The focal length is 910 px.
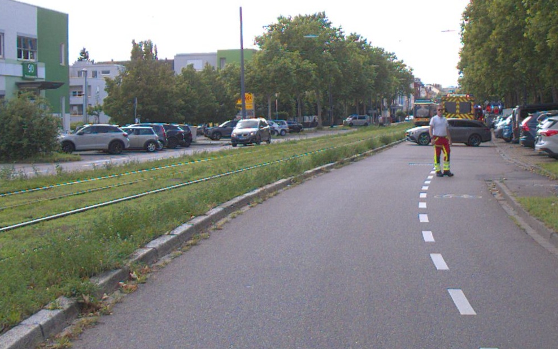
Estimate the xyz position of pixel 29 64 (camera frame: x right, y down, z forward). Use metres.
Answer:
(-17.26, -7.28, 63.14)

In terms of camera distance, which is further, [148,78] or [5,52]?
[148,78]

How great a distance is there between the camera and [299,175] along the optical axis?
20712mm

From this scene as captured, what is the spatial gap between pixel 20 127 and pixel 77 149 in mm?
8863

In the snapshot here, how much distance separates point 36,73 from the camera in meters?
63.9

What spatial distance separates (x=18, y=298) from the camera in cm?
702

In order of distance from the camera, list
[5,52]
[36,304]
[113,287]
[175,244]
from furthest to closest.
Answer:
[5,52] → [175,244] → [113,287] → [36,304]

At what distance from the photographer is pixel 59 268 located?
8.29 m

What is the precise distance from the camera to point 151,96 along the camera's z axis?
251 feet

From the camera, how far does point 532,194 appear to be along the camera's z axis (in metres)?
15.9

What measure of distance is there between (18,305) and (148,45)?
74.2 meters

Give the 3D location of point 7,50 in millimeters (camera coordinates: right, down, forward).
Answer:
(-17979, -7851, 60447)

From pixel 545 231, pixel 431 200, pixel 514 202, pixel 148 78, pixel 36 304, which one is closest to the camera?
pixel 36 304

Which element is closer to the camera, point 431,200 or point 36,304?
point 36,304

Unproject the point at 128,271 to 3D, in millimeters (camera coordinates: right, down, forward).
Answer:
(-1415, 859, 8683)

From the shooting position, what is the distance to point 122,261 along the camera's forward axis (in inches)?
342

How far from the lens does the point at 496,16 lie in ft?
162

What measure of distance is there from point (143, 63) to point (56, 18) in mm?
10016

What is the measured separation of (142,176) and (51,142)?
17245 mm

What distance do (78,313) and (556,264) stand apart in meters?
4.78

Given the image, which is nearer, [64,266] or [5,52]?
[64,266]

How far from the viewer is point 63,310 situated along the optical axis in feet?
22.3

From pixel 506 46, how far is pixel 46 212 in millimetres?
36343
